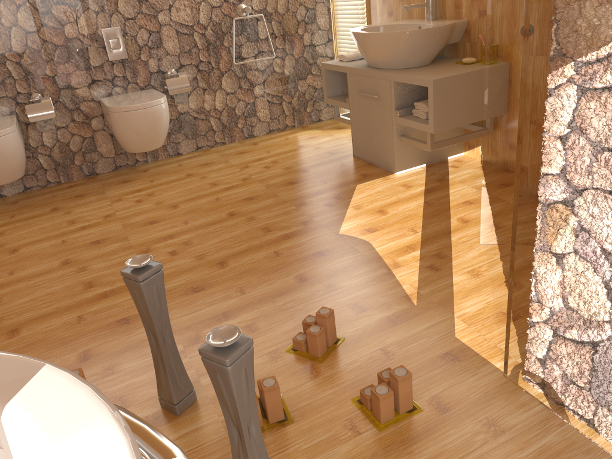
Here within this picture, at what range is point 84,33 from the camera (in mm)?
3376

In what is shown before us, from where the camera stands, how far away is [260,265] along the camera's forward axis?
7.40ft

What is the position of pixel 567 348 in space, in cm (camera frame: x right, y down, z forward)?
(62, 28, 125)

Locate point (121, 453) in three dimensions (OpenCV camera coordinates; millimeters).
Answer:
(-176, 213, 504)

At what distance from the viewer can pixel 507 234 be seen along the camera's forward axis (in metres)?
2.11

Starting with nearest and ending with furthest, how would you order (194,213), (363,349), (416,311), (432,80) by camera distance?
(363,349)
(416,311)
(432,80)
(194,213)

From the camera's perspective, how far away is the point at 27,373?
62 cm

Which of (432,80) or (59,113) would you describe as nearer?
(432,80)

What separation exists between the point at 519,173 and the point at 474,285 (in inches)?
30.8

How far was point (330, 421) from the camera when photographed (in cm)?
142

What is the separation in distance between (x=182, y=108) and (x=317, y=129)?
1043mm

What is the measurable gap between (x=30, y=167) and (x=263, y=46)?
71.8 inches

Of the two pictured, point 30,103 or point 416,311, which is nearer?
point 416,311

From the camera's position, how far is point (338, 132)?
158 inches

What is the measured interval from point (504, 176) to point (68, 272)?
1.91 meters

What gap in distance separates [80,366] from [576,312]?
4.91 feet

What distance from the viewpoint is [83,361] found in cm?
178

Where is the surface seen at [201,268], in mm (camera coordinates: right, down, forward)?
(-453, 169, 2289)

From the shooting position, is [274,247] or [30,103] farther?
[30,103]

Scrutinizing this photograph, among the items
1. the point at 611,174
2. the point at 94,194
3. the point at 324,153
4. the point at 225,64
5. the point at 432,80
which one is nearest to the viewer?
the point at 611,174

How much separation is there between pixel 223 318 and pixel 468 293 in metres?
0.88

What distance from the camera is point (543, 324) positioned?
130cm

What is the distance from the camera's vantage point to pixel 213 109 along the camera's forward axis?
3.92 m
